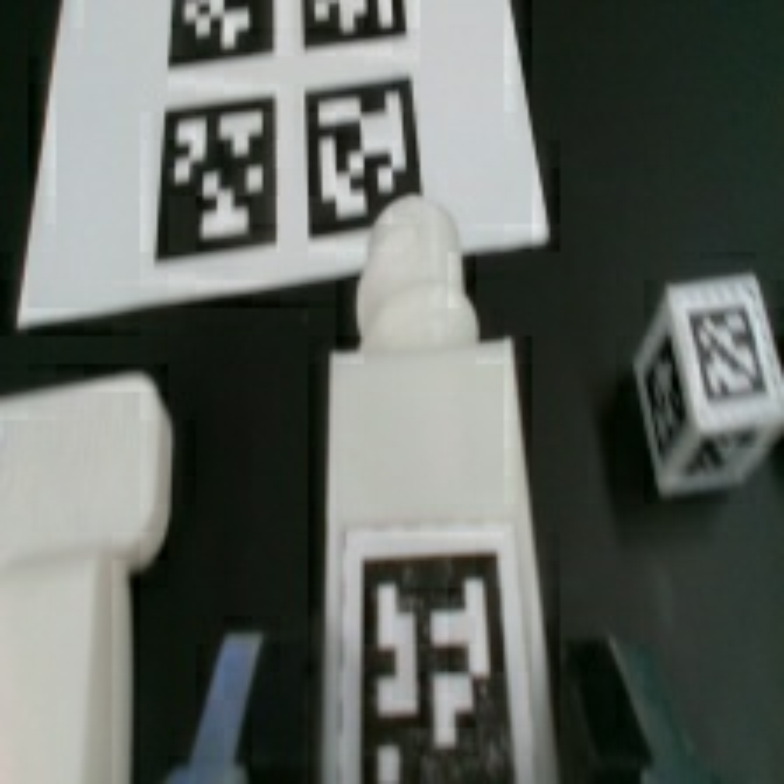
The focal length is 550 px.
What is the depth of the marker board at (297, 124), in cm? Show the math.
Real size ≈ 20.8 cm
Edges: (39, 166), (523, 88)
Size in the image = √((523 − 39)² + (166 − 88)²) = 490 px
Depth = focal length × real size ÷ size in the image = 550 × 20.8 ÷ 490 = 23.3 cm
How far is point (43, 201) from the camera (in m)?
0.23
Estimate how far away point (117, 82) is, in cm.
24.5
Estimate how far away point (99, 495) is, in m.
0.18
